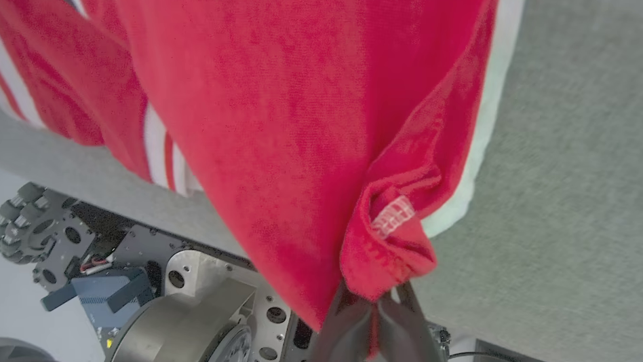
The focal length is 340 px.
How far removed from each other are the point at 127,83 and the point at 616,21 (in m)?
0.16

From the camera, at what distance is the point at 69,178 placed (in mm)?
193

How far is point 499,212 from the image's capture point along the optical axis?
0.12 metres

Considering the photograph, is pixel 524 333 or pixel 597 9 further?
pixel 524 333

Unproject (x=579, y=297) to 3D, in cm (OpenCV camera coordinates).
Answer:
(10.7, 4.8, 12.5)

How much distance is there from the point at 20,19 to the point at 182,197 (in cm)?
8.6

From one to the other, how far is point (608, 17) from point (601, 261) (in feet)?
0.29

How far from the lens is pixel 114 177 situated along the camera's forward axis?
0.596 ft

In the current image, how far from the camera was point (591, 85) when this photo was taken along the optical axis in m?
0.10

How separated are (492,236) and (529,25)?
7.6cm

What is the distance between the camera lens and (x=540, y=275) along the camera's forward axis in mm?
126

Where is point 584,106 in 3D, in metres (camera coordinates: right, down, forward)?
(0.085, -0.025, 0.100)

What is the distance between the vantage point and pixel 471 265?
13.5 cm

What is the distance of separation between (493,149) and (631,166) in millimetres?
46

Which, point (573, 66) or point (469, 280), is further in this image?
point (469, 280)

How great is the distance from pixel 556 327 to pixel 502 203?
0.220 feet

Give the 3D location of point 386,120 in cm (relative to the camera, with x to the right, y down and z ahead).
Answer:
(2.1, -1.9, 10.6)

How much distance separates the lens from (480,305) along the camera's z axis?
0.14 meters

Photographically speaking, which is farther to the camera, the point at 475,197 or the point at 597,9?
the point at 475,197

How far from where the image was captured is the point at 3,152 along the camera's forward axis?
0.665ft

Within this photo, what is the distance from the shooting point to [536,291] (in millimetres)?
130
